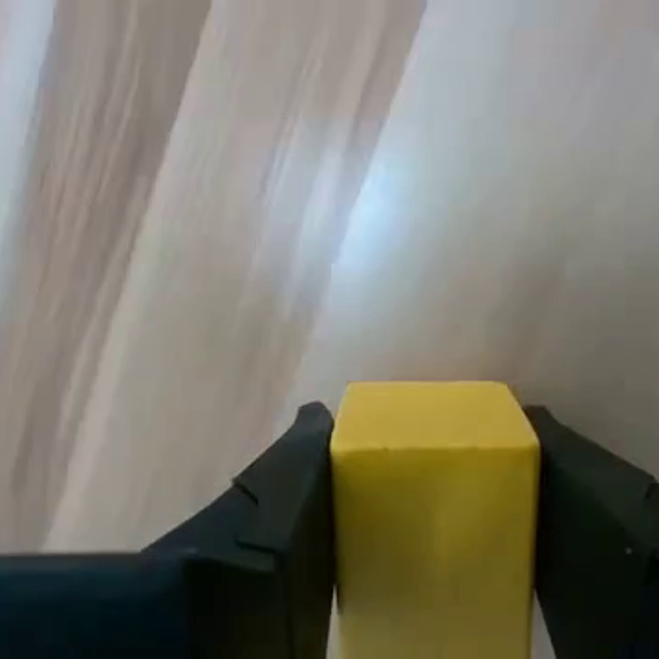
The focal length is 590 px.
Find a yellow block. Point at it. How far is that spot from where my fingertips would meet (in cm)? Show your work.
Where the fingertips would meet: pixel (421, 438), depth ≈ 11.0 cm
Yellow block: pixel (436, 447), depth ≈ 8.2 cm
Forward = object depth − fingertip depth = 8.2 − 11.0 = -2.8 cm
Right of the fingertips ≈ 0.0 cm
Down from the fingertips ≈ -0.3 cm
Straight-line distance = √(forward² + right² + down²) = √((-2.8)² + 0.0² + (-0.3)²) = 2.8 cm
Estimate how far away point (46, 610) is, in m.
0.036
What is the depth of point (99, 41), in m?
0.124
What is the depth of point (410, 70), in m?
0.113
